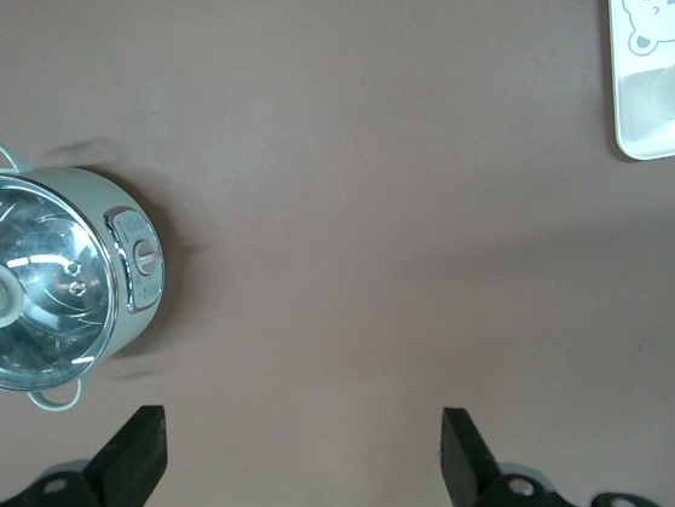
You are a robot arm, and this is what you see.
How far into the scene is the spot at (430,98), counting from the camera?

approximately 56.1 centimeters

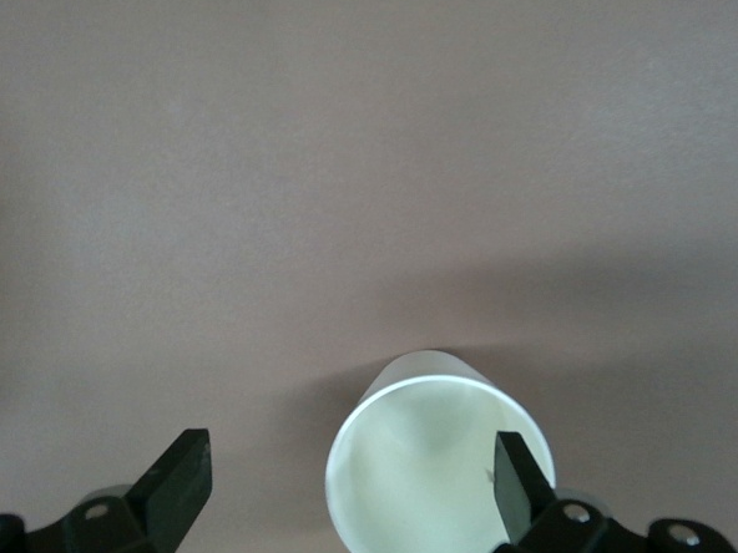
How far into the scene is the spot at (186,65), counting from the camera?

approximately 24.1 centimeters

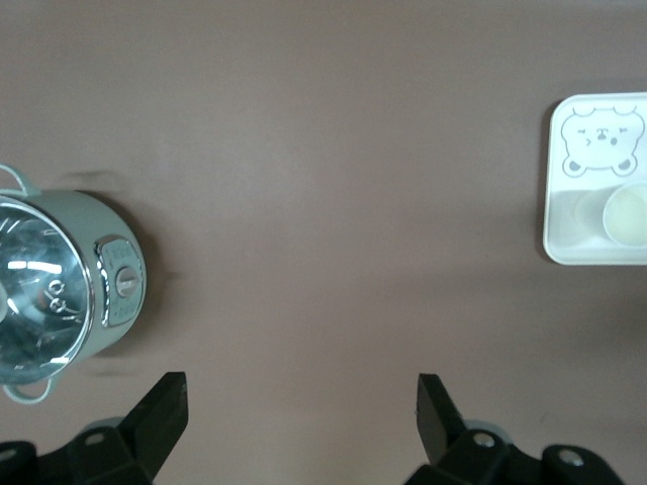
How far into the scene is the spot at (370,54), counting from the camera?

approximately 52.7 centimeters

